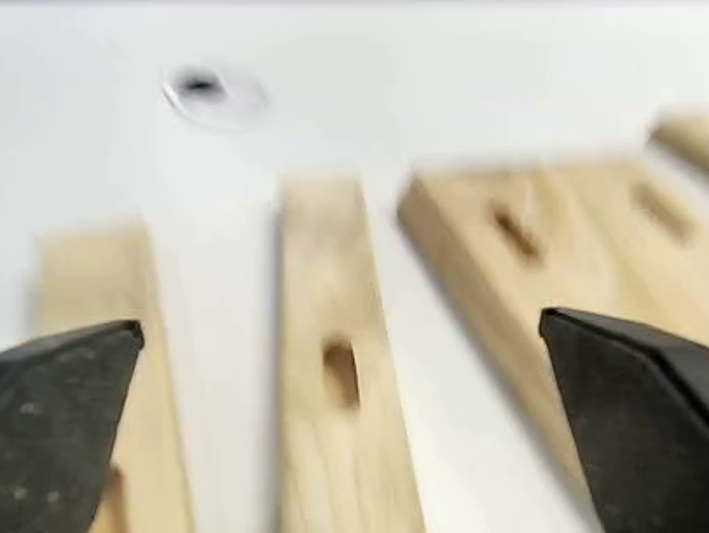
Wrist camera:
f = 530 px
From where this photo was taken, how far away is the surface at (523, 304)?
approximately 21.6 centimetres
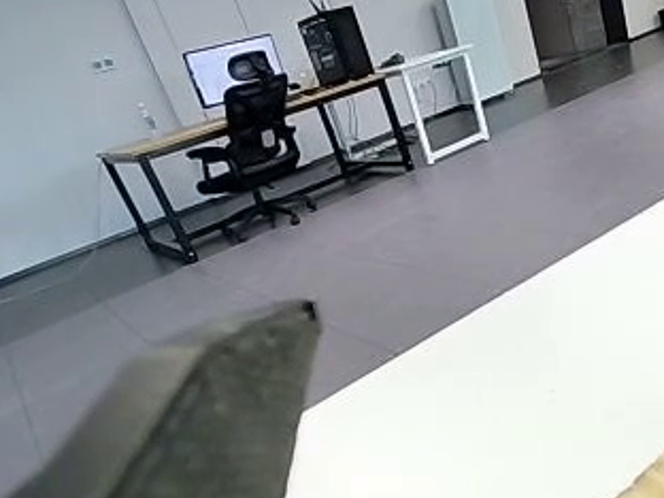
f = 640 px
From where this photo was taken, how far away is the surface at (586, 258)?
approximately 52.8 centimetres
